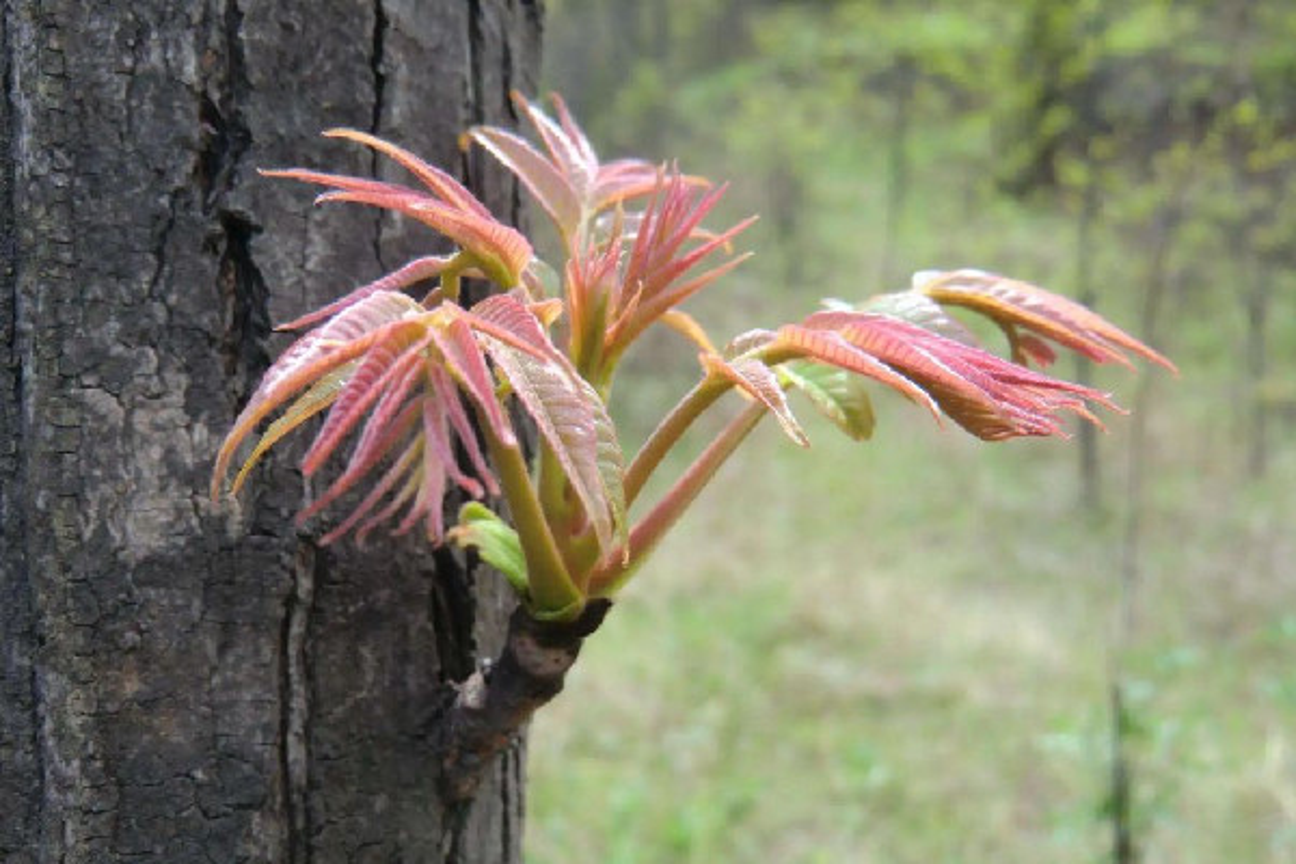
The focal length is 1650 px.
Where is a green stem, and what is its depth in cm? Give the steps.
Location: (675, 504)
Endpoints: (592, 595), (761, 405)
Span in the image = sqrt((761 - 592)**2 + (595 - 405)**2) = 254 px
Real span ~ 3.3 cm
Distance = focal length * real span / span in the image = 1650 * 3.3 / 254 = 21.4 cm
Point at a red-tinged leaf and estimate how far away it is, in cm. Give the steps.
Location: (964, 376)
Endpoints: (811, 316), (1091, 415)
Span in the image = sqrt((1091 - 811)**2 + (415 - 316)**2) = 297 px
Real span ~ 3.4 cm
Distance = focal length * real span / span in the image = 1650 * 3.4 / 297 = 18.9 cm
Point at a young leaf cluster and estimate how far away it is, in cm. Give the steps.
Location: (575, 342)
Endpoints: (258, 387), (1158, 355)
Span in the image = sqrt((1158 - 258)**2 + (387 - 355)**2) = 901 px
Real span ~ 10.9 cm
Distance = focal length * real span / span in the image = 1650 * 10.9 / 901 = 20.0 cm
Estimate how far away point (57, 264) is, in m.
0.217
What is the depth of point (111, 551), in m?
0.218
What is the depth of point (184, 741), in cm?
22.1
